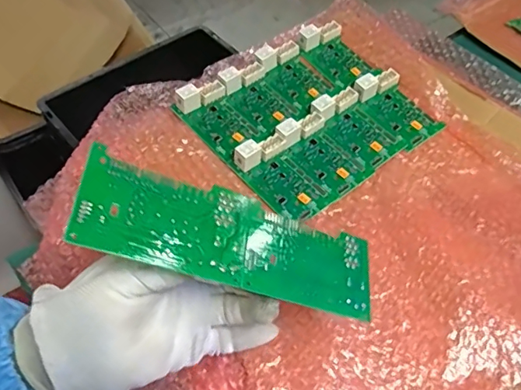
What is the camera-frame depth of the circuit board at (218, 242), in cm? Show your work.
Edges: (77, 190), (368, 280)
Physical size across the view ≈ 18.4 cm
Size in pixels = sqrt((368 - 77)^2 + (280 - 190)^2) = 305 px
Focal length ≈ 480 px
Depth = focal length * physical size / size in pixels = 480 * 18.4 / 305 = 29.0 cm
